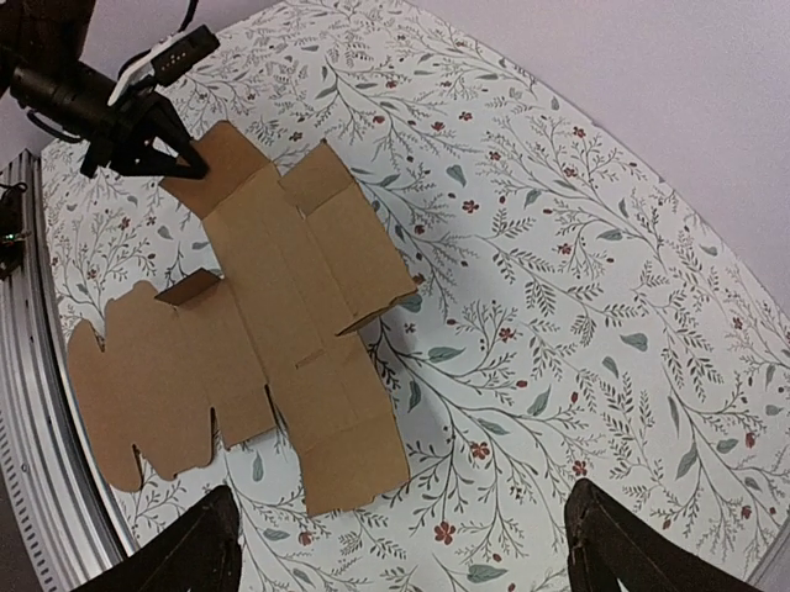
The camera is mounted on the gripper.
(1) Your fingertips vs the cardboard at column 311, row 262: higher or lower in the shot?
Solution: In the shot, the fingertips appear lower than the cardboard at column 311, row 262.
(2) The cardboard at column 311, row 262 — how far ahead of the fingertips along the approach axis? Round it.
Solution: Close to 26 cm.
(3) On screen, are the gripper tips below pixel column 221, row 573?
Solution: No.
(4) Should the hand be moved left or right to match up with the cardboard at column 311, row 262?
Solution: Left, judging by the image.
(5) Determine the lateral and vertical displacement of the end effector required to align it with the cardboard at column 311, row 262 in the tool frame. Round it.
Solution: The gripper should go 7 cm left and 3 cm down.
